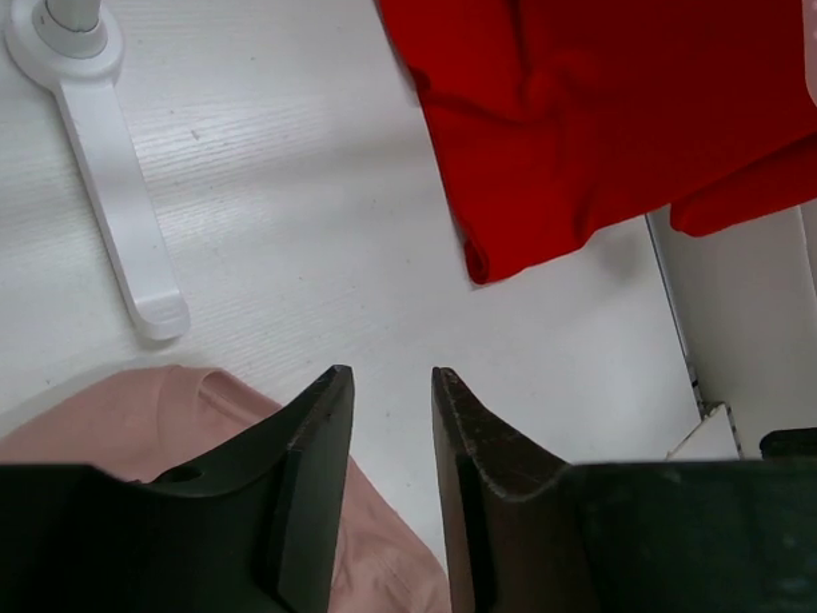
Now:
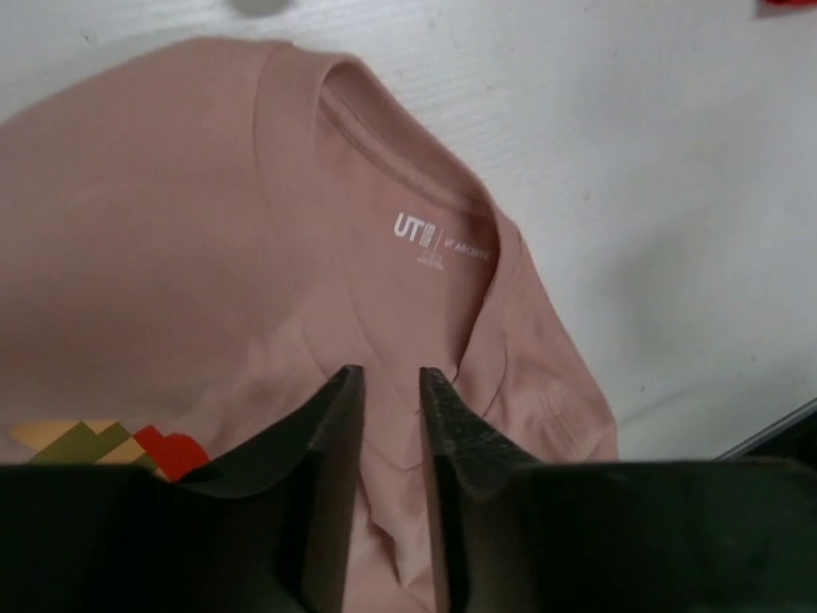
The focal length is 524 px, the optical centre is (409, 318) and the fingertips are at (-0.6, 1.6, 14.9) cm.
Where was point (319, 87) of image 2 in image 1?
[198, 387]
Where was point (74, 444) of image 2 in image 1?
out of view
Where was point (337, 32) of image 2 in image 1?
[208, 350]
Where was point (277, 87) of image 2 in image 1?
[172, 395]
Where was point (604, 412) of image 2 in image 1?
[432, 564]
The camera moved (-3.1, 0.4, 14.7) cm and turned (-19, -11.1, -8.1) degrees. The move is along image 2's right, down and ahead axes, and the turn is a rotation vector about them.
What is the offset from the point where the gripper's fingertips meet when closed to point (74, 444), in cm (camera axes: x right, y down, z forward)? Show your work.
Same point in image 1: out of view, so can't triangulate
Depth ≈ 15.6 cm
Right of the camera = (x - centre x) · depth / focal length = (74 - 409) · 15.6 / 524 = -10.0 cm
Down from the camera = (y - centre y) · depth / focal length = (444 - 318) · 15.6 / 524 = 3.8 cm
Offset = (right, down, depth) - fingertips = (-10.0, 3.8, 15.6) - (-0.6, 1.6, 14.9) = (-9.4, 2.2, 0.7) cm
Between the fingers? no
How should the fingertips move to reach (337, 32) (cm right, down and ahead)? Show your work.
Same point in image 1: (208, 350)
Lens distortion: small
Corrected for the turn = (208, 350) rotated by (19, 11.1, 8.1) degrees = (322, 154)
Parallax in y = 154 - 32 = 122 px
Pixels from centre = 154 - 318 = -164 px
Depth = (focal length · move down - pixels from centre · move ahead) / parallax = (524 · 0.4 - (-164) · 14.7) / 122 = (209.6 - (-2410.8)) / 122 = 2620.4 / 122 = 21.5 cm
Right of the camera = (x - centre x) · depth / focal length = (337 - 409) · 21.5 / 524 = -3.0 cm
Down from the camera = (y - centre y) · depth / focal length = (32 - 318) · 21.5 / 524 = -11.7 cm
Offset = (right, down, depth) - fingertips = (-3.0, -11.7, 21.5) - (-0.6, 1.6, 14.9) = (-2.4, -13.3, 6.6) cm
Between the fingers? no
